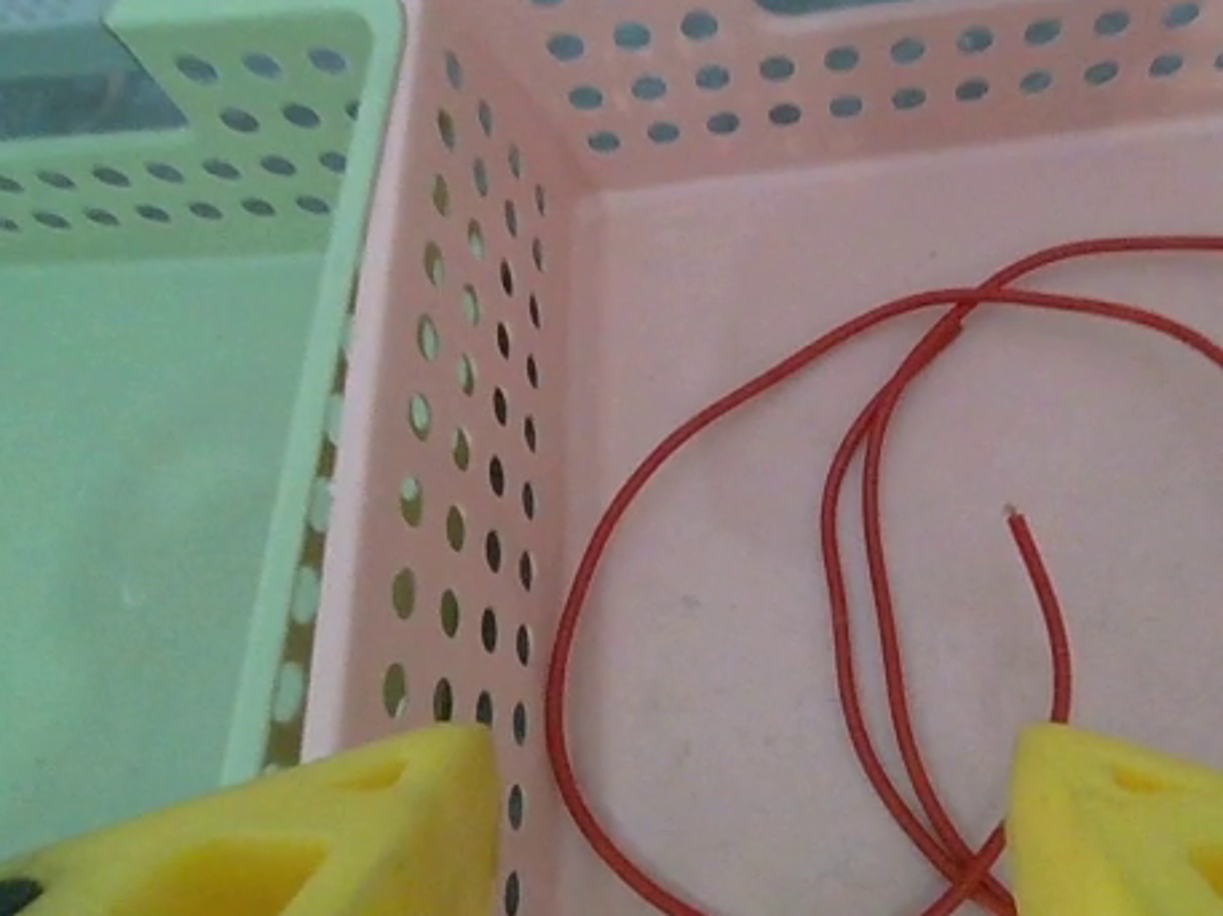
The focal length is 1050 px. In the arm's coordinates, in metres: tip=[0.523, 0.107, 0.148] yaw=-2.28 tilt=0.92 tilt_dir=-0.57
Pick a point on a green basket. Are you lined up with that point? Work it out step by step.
Green basket: at (119, 306)
Where the gripper would land if lowered vertically: (861, 834)
Gap right in the picture ~ -0.191 m
Gap up in the picture ~ 0.129 m
Picture right, in the arm's axes = (cos(yaw), sin(yaw)) = (cos(-2.28), sin(-2.28)) = (-0.651, -0.759)
Picture up, in the arm's axes = (-sin(yaw), cos(yaw)) = (0.759, -0.651)
Move = gap right * picture right + gap up * picture up = -0.191 * (-0.651, -0.759) + 0.129 * (0.759, -0.651) = (0.222, 0.061) m
New position = tip + move = (0.523, 0.107) + (0.222, 0.061) = (0.745, 0.168) m
Length of the move = sqrt(0.222**2 + 0.061**2) = 0.230 m
Lined up (within 0.02 m)? 0.230 >= 0.02, so no
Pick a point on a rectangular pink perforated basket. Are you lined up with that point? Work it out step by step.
Rectangular pink perforated basket: at (654, 180)
Where the gripper would land if lowered vertically: (861, 834)
Gap right in the picture ~ -0.046 m
Gap up in the picture ~ 0.152 m
Picture right, in the arm's axes = (cos(yaw), sin(yaw)) = (cos(-2.28), sin(-2.28)) = (-0.651, -0.759)
Picture up, in the arm's axes = (-sin(yaw), cos(yaw)) = (0.759, -0.651)
Move = gap right * picture right + gap up * picture up = -0.046 * (-0.651, -0.759) + 0.152 * (0.759, -0.651) = (0.145, -0.064) m
New position = tip + move = (0.523, 0.107) + (0.145, -0.064) = (0.668, 0.043) m
Length of the move = sqrt(0.145**2 + (-0.064)**2) = 0.158 m
Lined up (within 0.02 m)? 0.158 >= 0.02, so no
